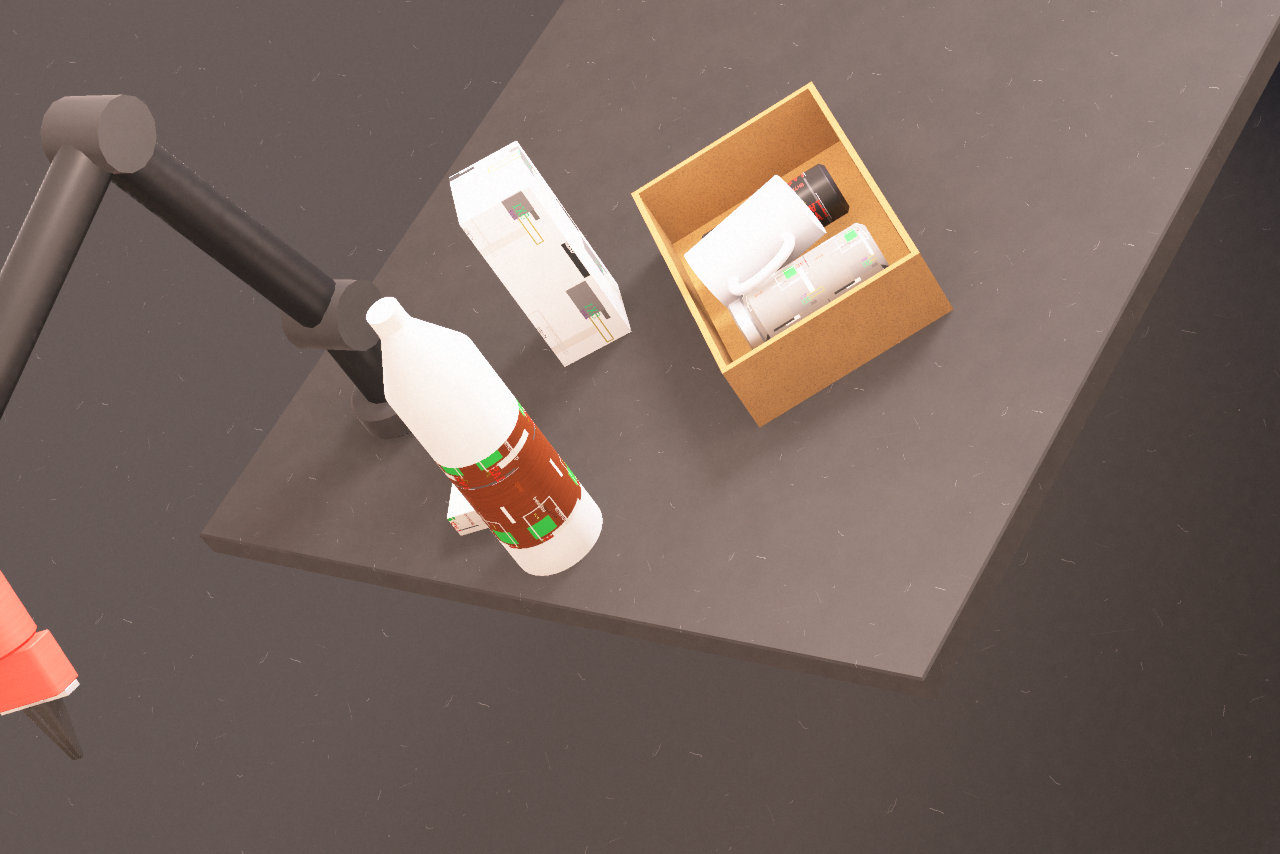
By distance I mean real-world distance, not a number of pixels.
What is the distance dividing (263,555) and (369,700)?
3.323ft

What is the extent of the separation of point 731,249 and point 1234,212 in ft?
4.015

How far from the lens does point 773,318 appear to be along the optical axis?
2.660 m

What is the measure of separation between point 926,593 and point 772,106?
0.596 m

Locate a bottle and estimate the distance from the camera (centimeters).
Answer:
(484,441), 256.4 centimeters

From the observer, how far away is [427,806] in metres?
3.723

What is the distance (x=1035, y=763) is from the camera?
3.317 meters

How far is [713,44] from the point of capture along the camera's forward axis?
3.083m

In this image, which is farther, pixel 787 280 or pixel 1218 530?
pixel 1218 530

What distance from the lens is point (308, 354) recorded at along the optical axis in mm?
4458

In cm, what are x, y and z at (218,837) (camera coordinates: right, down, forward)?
(-54.0, 52.6, 386.7)

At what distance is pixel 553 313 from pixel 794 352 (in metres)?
0.284

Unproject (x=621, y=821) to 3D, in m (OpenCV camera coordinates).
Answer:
(-0.022, 0.464, 3.553)

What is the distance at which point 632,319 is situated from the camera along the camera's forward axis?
285.6 centimetres

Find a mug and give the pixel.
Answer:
(755, 242)

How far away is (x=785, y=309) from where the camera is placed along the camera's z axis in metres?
2.659

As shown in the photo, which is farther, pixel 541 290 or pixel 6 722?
pixel 6 722

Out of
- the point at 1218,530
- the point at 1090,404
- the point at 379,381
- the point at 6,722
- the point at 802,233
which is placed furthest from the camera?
the point at 6,722

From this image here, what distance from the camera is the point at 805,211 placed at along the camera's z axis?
2.703 m
